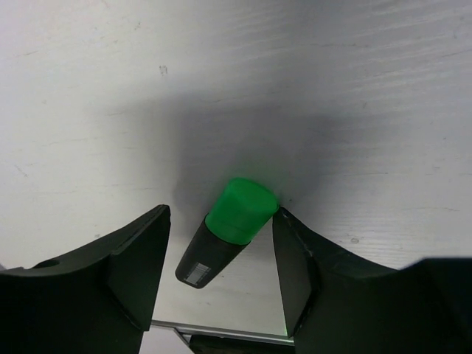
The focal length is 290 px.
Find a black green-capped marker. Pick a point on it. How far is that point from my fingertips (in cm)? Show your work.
Where the fingertips would meet: pixel (220, 212), depth ≈ 14.9 cm
Black green-capped marker: pixel (246, 204), depth ≈ 13.4 cm
Ahead = object depth − fingertip depth = 13.4 − 14.9 = -1.5 cm
Right of the fingertips ≈ 1.3 cm
Down from the fingertips ≈ -0.5 cm
Distance = √(ahead² + right² + down²) = √((-1.5)² + 1.3² + (-0.5)²) = 2.0 cm
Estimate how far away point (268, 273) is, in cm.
19.1
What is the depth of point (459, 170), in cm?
11.2
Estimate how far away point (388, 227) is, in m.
0.141
